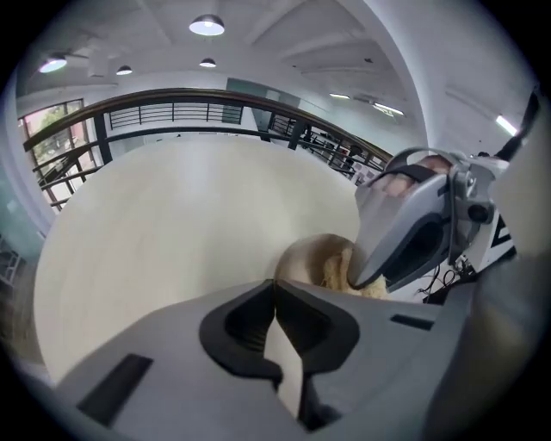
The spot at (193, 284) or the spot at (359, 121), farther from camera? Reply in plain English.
I think the spot at (359, 121).
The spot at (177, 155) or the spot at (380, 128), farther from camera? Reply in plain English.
I think the spot at (380, 128).
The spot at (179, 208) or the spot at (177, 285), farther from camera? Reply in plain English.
I think the spot at (179, 208).
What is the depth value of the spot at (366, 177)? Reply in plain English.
That's 120.5 centimeters.
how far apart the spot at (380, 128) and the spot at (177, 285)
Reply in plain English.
About 712.5 centimeters, straight-line.
